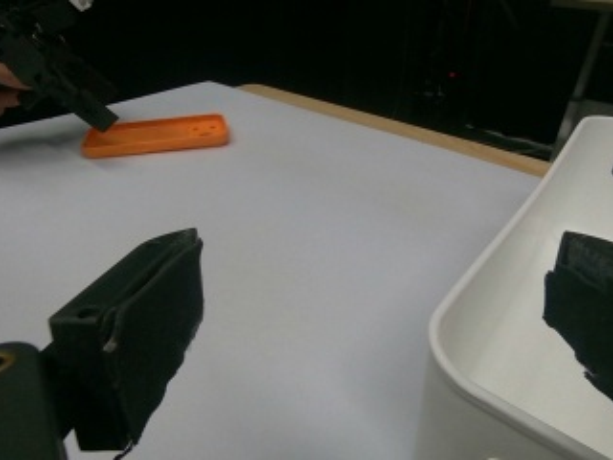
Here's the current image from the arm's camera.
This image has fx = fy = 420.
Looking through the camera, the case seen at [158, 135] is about 492 mm away.
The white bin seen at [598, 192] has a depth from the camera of 295 mm.
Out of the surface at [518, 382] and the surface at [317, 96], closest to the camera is the surface at [518, 382].
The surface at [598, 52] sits 1409 mm from the camera.
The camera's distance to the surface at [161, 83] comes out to 1146 mm.
